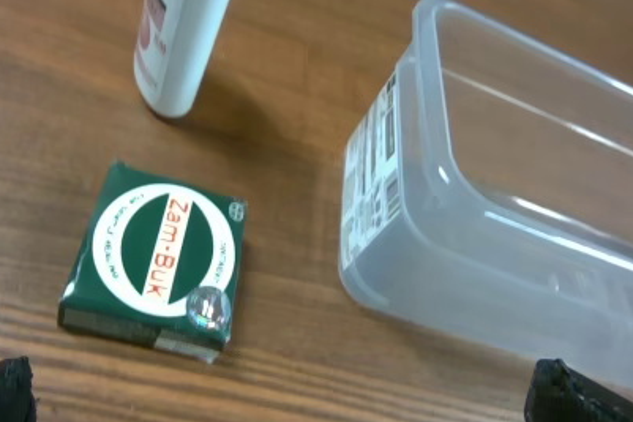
> Is the printed label seen at (374,188) left or right of the robot hand?
right
> Ignoring left-right and up-down, how far ahead of the fingers along the approach axis is the printed label seen at (374,188) (cm)? Leave out the unit.
14.4
